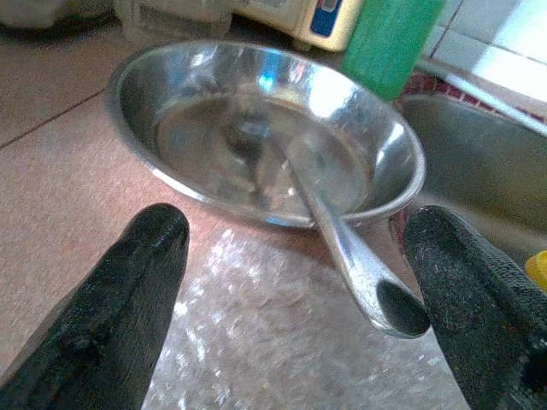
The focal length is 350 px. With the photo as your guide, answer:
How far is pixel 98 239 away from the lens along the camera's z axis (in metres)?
0.136

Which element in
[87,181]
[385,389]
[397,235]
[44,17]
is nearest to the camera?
[385,389]

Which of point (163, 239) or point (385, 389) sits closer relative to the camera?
point (163, 239)

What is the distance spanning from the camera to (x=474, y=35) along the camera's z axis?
0.401 meters

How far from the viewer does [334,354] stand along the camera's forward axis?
4.36 inches

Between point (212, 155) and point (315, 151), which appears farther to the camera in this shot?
point (315, 151)

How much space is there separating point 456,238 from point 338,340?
5.5 centimetres

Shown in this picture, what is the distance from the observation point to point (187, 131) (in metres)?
0.186

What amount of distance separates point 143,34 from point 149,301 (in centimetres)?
23.9

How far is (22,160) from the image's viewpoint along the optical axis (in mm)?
154

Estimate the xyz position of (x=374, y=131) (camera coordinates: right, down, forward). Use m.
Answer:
(0.061, -0.047, 0.212)

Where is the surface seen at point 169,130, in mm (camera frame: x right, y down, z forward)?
(-57, -40, 180)

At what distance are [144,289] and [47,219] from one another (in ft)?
0.312

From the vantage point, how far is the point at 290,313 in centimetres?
11.7

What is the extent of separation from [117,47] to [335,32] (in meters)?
0.169

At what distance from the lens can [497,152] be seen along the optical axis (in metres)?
0.390

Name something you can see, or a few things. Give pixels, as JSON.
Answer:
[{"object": "spoon", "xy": [350, 256]}]

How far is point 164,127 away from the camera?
17.9 cm
